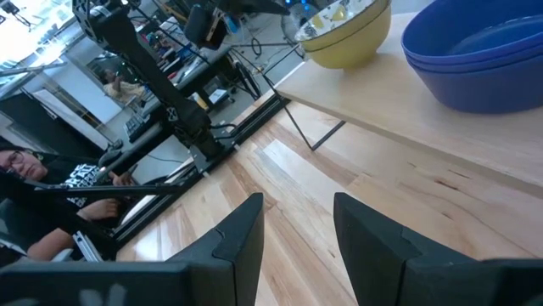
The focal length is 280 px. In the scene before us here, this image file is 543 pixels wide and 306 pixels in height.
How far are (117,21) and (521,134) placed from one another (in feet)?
2.039

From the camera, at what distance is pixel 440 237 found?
11.53 inches

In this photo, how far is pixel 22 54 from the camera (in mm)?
3590

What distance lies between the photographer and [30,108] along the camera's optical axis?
3.574m

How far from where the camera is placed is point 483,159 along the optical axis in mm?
171

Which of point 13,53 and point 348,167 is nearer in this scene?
point 348,167

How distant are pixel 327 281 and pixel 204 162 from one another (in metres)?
0.490

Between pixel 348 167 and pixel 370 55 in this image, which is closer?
pixel 370 55

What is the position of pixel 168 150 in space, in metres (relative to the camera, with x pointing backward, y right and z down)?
(-1.204, -0.456, -0.020)

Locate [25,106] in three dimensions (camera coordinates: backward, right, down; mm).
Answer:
(-3550, -3206, -622)

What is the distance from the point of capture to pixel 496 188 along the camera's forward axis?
11.60 inches

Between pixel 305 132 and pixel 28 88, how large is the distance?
460.4cm

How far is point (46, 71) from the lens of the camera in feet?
12.146

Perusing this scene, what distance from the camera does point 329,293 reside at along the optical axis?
320 mm

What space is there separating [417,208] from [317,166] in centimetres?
19.9

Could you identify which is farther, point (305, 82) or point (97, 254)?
point (97, 254)

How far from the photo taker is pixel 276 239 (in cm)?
43.2
